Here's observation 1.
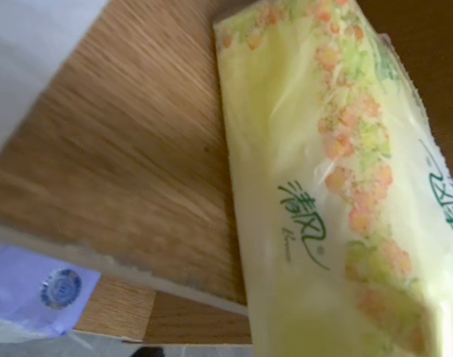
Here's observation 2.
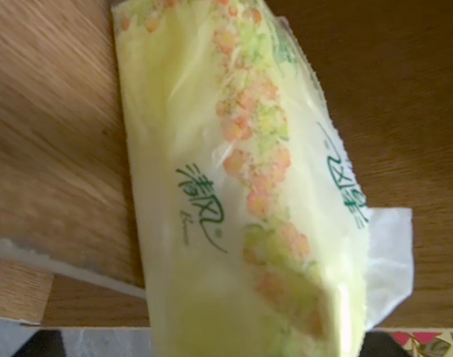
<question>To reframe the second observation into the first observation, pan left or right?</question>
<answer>left</answer>
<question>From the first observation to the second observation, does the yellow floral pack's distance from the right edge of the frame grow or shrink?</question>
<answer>grow</answer>
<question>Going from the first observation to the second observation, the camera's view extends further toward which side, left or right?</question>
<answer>right</answer>
